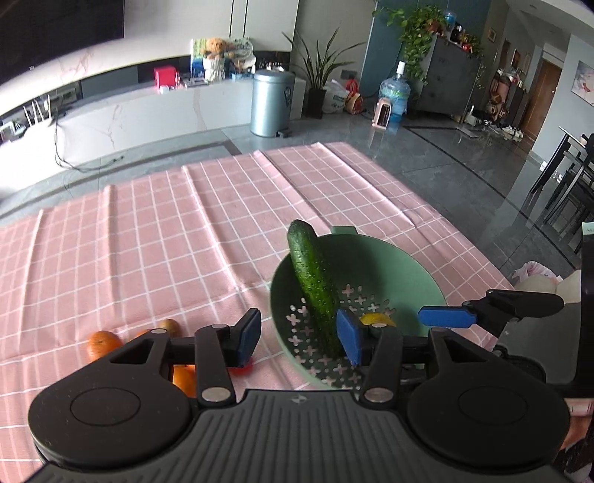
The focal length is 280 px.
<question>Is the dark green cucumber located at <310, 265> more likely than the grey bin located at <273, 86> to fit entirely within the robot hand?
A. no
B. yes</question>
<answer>B.</answer>
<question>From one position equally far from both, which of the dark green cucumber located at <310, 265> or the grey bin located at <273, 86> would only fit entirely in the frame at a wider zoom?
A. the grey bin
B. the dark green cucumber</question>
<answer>A.</answer>
